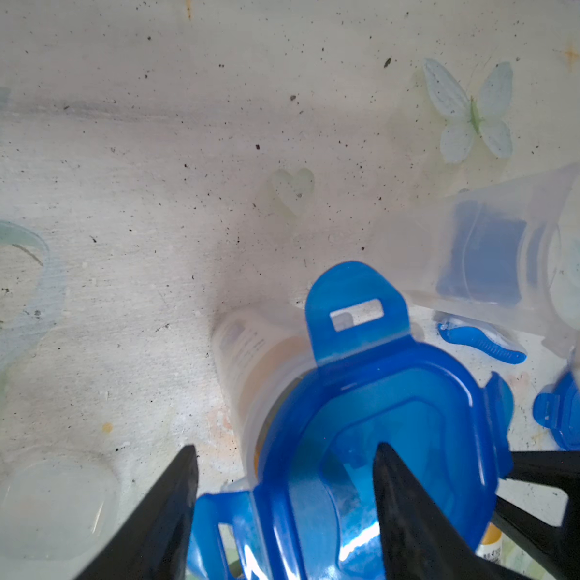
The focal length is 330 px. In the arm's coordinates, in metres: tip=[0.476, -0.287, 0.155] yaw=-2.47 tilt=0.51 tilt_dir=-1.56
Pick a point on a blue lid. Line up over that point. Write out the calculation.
Blue lid: pixel (561, 413)
Going straight down, the gripper lands at: (289, 464)
Offset right in the image ≈ 0.352 m
Offset up in the image ≈ -0.102 m, after correcting for the viewing angle (in raw pixels, the point is above the landing spot)
Image right, in the arm's axes = (cos(yaw), sin(yaw)) = (cos(-2.47), sin(-2.47)) = (-0.783, -0.622)
Image up, in the arm's axes = (-sin(yaw), cos(yaw)) = (0.622, -0.783)
Move = offset right * image right + offset up * image up = 0.352 * (-0.783, -0.622) + (-0.102) * (0.622, -0.783) = (-0.339, -0.139) m
New position = tip + move = (0.476, -0.287) + (-0.339, -0.139) = (0.137, -0.426) m
Length of the move = sqrt((-0.339)^2 + (-0.139)^2) = 0.366 m
Lined up before the move (within 0.02 m)? 0.366 >= 0.02, so no
